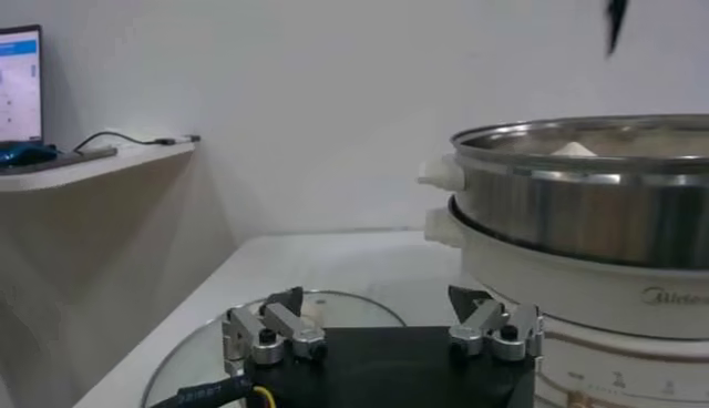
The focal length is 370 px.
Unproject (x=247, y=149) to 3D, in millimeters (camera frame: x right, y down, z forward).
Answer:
(-224, -118, 736)

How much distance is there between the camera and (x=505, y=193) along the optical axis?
0.952 feet

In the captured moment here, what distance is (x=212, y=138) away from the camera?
0.738 meters

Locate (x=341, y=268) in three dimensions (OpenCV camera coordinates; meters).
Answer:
(-0.027, 0.101, 0.601)

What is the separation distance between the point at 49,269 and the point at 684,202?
1150 millimetres

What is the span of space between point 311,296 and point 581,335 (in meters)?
0.338

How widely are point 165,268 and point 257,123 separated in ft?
1.343

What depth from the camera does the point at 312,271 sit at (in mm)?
601

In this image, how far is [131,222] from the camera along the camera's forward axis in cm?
80.8

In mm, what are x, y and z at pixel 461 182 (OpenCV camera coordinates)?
(97, -24, 342)

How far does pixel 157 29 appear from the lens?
68.9 centimetres

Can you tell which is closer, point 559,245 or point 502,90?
point 559,245

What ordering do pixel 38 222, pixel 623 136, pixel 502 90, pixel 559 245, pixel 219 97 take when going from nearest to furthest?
pixel 559 245 < pixel 623 136 < pixel 502 90 < pixel 219 97 < pixel 38 222

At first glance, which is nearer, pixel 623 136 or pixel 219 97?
pixel 623 136

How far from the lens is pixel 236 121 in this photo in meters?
0.723

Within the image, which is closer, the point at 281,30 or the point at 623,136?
the point at 623,136

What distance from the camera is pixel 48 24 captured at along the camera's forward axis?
0.710 m

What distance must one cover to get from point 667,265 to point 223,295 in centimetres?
52.0

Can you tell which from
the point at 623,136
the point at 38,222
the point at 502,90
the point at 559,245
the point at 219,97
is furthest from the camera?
the point at 38,222

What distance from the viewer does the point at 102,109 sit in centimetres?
74.5

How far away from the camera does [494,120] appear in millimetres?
671

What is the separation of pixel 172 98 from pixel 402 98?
0.457m

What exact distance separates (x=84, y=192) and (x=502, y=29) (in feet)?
3.004
